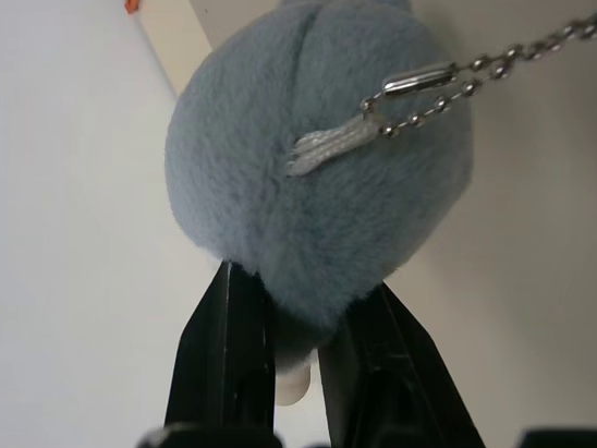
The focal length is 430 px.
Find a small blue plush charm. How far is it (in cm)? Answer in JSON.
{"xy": [289, 182], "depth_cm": 6.7}
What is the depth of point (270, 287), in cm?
6.7
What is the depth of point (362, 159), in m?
0.065
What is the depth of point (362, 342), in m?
0.062
